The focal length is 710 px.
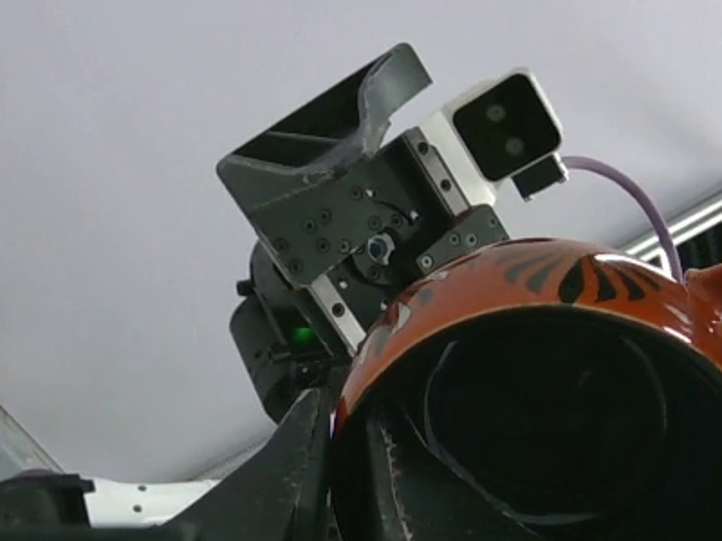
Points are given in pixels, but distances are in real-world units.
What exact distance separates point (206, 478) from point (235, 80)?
500mm

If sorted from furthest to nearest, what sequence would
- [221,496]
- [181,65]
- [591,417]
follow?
[181,65], [591,417], [221,496]

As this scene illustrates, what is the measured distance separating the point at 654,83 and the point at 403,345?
0.802 m

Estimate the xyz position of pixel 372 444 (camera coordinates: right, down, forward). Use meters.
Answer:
(0.002, 0.027, 0.109)

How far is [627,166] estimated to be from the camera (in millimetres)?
854

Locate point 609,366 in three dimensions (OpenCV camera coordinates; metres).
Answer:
(0.050, 0.020, 0.144)

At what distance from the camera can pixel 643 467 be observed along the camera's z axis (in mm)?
145

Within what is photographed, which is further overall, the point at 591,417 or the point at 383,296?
the point at 383,296

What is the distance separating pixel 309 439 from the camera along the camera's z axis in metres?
0.110

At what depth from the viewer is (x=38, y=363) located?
0.757 meters

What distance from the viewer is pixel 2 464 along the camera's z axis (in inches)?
27.90

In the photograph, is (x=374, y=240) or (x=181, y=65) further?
(x=181, y=65)

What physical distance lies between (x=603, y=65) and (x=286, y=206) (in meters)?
0.615

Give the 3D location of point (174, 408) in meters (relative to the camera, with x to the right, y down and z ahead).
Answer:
(-0.224, 0.166, 0.830)

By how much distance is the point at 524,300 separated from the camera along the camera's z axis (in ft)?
0.373

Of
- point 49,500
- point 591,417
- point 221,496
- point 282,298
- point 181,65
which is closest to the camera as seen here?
point 221,496

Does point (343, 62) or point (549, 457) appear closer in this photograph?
point (549, 457)

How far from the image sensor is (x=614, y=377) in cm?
14.3

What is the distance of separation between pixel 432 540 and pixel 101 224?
2.294ft

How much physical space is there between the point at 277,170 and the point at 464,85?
1.823ft

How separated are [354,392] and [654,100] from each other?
0.807 m

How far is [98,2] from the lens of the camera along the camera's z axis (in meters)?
0.628

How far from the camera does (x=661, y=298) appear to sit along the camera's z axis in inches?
4.67
